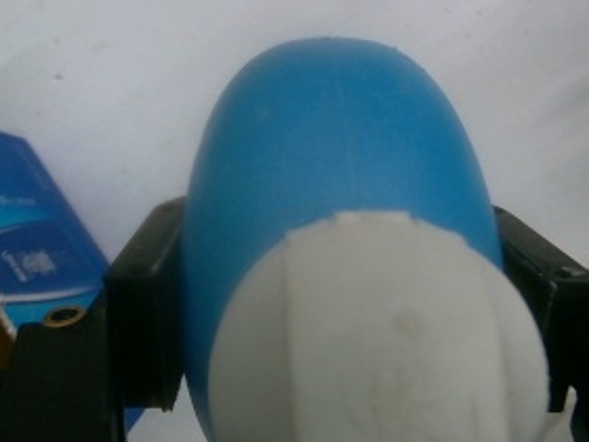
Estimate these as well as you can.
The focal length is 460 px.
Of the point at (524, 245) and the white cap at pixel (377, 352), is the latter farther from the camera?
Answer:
Nope.
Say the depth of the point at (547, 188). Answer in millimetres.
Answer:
399 mm.
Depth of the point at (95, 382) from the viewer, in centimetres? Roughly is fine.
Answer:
6 cm.
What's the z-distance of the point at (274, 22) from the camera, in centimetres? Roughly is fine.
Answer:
39 cm.
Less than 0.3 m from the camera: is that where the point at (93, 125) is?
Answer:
Nope.
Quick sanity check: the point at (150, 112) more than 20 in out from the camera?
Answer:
Nope.
